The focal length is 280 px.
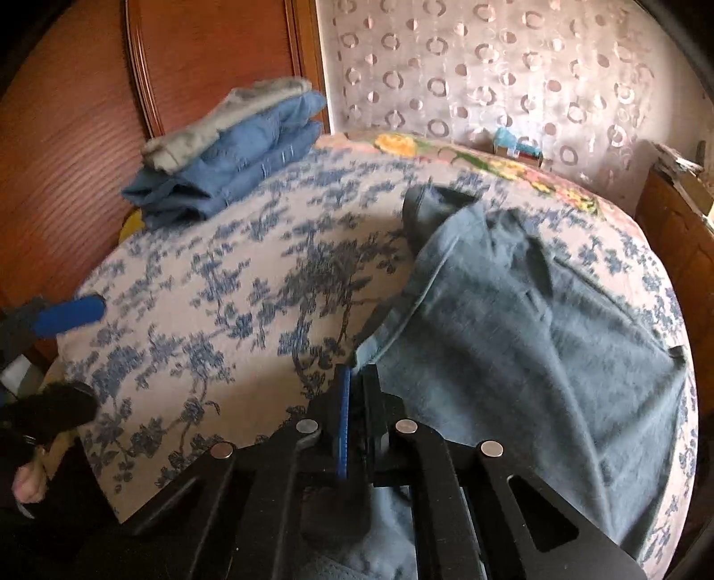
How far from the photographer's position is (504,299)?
133mm

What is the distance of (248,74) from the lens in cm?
77.5

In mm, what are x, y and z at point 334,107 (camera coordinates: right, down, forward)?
(-150, -1745, 2018)

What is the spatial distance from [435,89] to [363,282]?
214.7cm

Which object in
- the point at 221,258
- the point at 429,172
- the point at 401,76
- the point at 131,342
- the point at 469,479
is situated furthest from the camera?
the point at 401,76

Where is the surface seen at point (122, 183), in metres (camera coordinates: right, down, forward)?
(-0.660, -0.367, 0.568)

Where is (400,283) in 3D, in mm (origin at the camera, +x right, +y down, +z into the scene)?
(32, -18, 183)

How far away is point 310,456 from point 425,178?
1.000 ft

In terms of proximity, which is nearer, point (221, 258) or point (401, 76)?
point (221, 258)

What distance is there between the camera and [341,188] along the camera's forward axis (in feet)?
0.94

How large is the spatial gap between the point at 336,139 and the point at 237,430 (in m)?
1.31

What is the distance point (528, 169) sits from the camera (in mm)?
990

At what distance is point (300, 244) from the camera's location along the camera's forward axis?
222mm

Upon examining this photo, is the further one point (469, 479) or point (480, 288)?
point (480, 288)

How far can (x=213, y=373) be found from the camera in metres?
0.15

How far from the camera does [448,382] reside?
11.9 centimetres

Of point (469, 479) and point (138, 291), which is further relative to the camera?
point (138, 291)

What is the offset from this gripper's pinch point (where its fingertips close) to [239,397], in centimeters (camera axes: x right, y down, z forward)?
(-5.9, 0.9, 0.9)

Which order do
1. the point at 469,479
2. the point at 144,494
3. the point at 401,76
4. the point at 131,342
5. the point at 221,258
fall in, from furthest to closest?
the point at 401,76
the point at 221,258
the point at 131,342
the point at 144,494
the point at 469,479

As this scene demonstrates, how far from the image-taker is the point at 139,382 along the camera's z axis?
0.474 feet

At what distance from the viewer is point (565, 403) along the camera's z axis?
0.310ft

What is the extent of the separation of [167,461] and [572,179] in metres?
2.36

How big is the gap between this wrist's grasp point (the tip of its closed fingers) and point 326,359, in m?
0.03

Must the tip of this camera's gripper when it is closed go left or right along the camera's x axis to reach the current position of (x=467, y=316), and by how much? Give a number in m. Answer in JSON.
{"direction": "right", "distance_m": 0.055}

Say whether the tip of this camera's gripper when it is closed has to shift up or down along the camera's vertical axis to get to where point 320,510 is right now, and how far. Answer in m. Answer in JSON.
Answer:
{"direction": "down", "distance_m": 0.042}

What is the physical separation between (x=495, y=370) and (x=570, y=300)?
0.268ft
